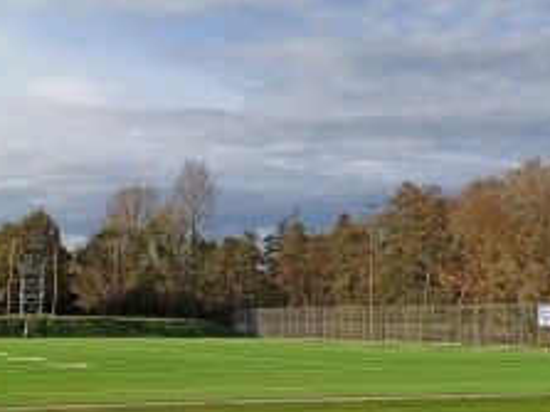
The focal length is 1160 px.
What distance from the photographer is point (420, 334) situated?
78543 mm

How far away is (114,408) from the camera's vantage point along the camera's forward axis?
71.9ft

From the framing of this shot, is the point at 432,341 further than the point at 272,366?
Yes

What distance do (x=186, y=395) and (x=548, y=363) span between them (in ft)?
67.9

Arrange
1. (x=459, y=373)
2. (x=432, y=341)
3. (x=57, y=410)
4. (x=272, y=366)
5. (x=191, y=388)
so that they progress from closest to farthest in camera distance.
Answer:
(x=57, y=410) < (x=191, y=388) < (x=459, y=373) < (x=272, y=366) < (x=432, y=341)

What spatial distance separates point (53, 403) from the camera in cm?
2349

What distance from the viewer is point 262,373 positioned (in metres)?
36.0

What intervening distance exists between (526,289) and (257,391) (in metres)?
54.8

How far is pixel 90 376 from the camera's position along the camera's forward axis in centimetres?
3425

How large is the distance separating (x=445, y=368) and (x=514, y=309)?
106 feet

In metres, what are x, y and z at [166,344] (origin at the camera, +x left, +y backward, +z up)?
(6.91, -74.23, -8.81)

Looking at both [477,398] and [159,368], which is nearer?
[477,398]

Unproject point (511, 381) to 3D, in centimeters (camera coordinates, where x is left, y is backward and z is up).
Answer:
(-630, -3063, -466)

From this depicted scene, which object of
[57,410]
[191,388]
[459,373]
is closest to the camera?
[57,410]

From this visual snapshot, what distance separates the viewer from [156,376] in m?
34.1

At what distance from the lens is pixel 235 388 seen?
28.3 metres

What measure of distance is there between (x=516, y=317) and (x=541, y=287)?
944 cm

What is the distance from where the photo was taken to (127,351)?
188ft

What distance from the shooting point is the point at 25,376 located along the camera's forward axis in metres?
34.1

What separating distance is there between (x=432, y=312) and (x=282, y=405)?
5672 centimetres

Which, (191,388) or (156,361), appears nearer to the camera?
(191,388)

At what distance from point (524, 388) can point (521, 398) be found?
412cm

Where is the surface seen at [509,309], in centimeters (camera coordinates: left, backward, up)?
(-1426, -6997, -630)
